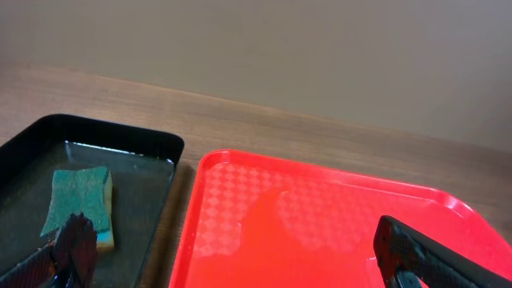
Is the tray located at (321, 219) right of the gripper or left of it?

Right.

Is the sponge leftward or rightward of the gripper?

Left.

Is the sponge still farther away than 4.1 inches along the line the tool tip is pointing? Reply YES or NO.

YES.

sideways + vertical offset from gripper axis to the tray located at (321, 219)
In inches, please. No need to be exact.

Right: 4 inches; down: 7 inches.

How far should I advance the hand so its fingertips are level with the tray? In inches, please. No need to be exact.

Approx. 8 inches.

